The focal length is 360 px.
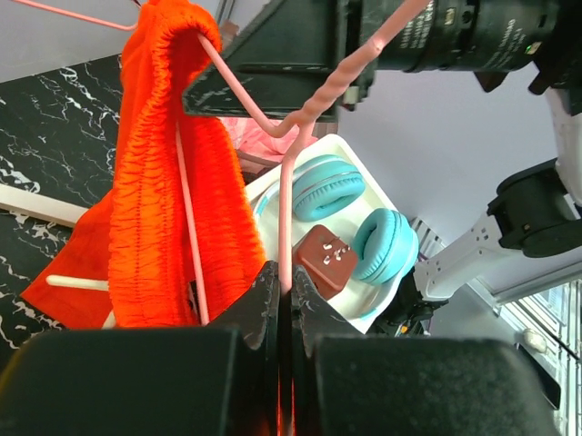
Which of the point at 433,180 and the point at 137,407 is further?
the point at 433,180

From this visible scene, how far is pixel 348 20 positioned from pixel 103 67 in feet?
2.391

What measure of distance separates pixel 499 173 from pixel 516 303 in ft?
1.272

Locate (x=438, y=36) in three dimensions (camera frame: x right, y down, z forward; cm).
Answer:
(8.0, -10.1, 19.1)

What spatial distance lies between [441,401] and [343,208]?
1.354 ft

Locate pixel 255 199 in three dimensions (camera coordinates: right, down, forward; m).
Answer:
(-0.038, -0.023, 0.367)

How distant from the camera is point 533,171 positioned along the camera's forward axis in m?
0.416

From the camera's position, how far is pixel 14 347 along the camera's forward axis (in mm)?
438

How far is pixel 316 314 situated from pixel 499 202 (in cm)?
43.9

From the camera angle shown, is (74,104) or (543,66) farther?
(74,104)

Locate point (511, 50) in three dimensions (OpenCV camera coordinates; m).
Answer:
(0.127, -0.099, 0.202)

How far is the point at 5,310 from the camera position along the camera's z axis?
452mm

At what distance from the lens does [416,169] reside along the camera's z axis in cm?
87.3

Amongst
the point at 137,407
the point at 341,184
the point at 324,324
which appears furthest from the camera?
the point at 341,184

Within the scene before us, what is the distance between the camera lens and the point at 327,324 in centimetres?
8.1

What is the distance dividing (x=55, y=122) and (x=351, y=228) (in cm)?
54.8

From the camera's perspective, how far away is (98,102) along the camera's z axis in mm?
677

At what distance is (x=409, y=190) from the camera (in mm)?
915

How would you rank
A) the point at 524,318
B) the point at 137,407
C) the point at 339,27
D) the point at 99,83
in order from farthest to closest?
the point at 524,318, the point at 99,83, the point at 339,27, the point at 137,407

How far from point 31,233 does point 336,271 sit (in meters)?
0.456

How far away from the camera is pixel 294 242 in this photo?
0.397m

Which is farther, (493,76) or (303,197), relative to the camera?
(303,197)

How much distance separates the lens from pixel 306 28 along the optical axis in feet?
0.553
